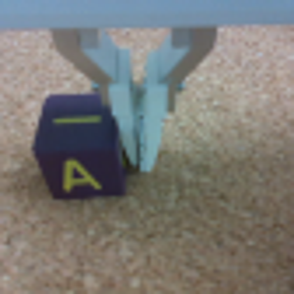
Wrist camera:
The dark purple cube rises 3.7 centimetres from the table.
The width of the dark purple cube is 3.4 centimetres.
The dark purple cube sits 14.7 centimetres from the camera.
